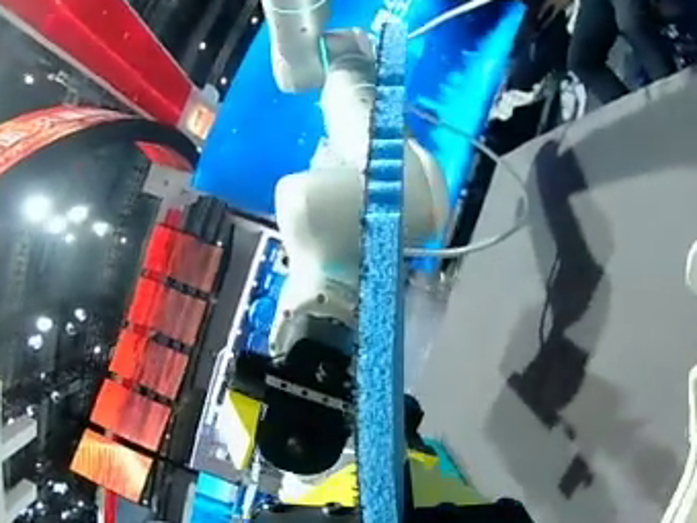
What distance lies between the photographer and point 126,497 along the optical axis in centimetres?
580.6

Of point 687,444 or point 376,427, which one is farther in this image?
point 687,444

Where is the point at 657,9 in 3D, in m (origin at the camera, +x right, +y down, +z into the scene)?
(1.104, -1.013, 1.128)

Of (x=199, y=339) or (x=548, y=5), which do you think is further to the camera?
(x=199, y=339)

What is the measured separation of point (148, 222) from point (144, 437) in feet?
11.45

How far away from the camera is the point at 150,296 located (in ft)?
21.63

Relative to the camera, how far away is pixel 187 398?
6.55 meters

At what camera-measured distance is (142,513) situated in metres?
5.97

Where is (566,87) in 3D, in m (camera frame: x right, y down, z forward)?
(1.384, -1.193, 2.441)

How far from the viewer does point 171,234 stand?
22.018 ft

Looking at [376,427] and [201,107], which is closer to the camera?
[376,427]

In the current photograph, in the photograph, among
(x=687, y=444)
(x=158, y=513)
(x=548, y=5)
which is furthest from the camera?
(x=158, y=513)

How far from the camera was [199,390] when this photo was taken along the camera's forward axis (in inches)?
260.40

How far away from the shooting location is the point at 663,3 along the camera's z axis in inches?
45.75

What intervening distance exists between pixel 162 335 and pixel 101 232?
6.326ft

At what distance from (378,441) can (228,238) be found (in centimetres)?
709.5

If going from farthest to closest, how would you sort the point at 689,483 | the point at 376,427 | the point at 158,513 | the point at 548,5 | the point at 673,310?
the point at 158,513, the point at 548,5, the point at 673,310, the point at 689,483, the point at 376,427

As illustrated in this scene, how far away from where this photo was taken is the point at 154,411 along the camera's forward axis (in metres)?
6.34

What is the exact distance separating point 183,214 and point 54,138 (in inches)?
119.77

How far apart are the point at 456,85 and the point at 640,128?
2.25m

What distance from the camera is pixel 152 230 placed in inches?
259.51

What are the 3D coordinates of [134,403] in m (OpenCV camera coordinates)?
(-3.622, 2.205, 6.297)

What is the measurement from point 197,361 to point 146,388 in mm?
1014
